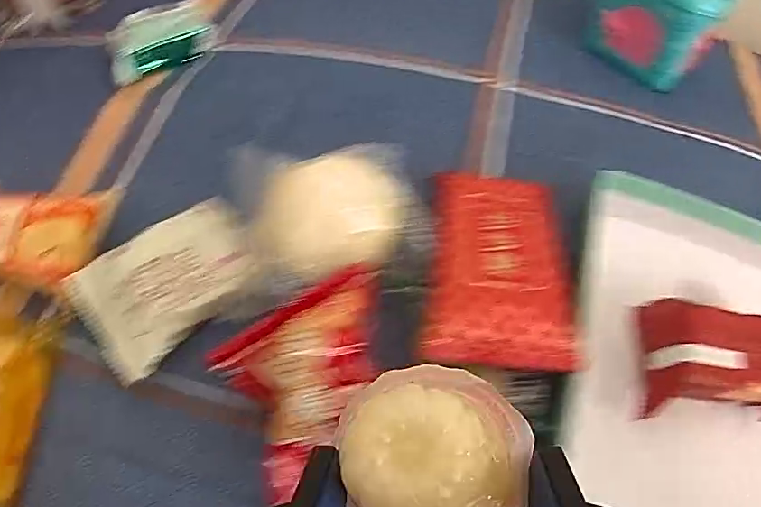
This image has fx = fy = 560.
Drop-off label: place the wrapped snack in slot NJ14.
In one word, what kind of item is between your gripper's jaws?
Food
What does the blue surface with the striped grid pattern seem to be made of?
It seems to be made of fabric.
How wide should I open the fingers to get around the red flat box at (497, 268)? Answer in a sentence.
Width-wise, the red flat box at (497, 268) comes in at 60 millimetres.
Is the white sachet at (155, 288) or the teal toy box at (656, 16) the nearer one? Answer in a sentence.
Comparing the white sachet at (155, 288) and the teal toy box at (656, 16), the smaller distance from the camera belongs to the white sachet.
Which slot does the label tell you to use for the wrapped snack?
The wrapped snack should go in slot NJ14.
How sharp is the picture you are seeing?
Blurry, with motion blur
